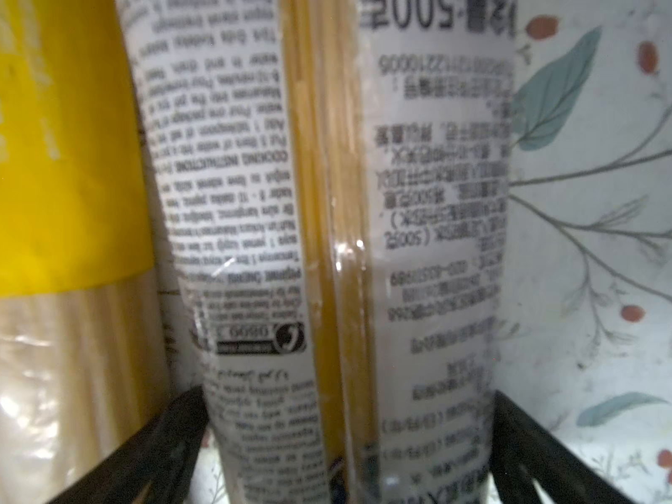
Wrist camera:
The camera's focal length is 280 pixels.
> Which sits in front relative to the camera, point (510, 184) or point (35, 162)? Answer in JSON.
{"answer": "point (35, 162)"}
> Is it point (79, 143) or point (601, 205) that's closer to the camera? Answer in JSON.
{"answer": "point (79, 143)"}
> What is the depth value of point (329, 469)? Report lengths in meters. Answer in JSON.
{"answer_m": 0.071}
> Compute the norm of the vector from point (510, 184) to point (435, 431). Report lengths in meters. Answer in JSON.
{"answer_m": 0.068}
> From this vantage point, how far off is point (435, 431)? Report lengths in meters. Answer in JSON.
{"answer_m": 0.071}
